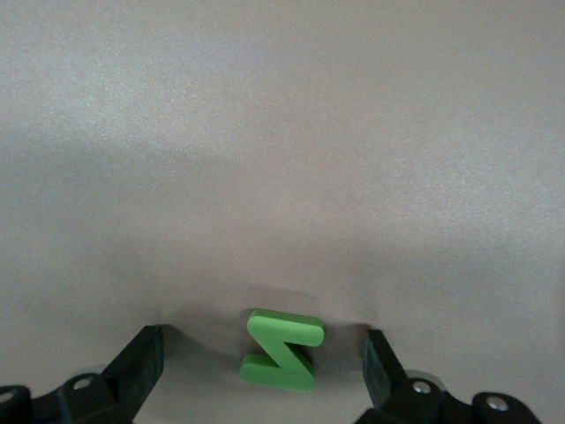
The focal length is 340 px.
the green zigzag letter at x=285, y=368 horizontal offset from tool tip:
10 millimetres to the right
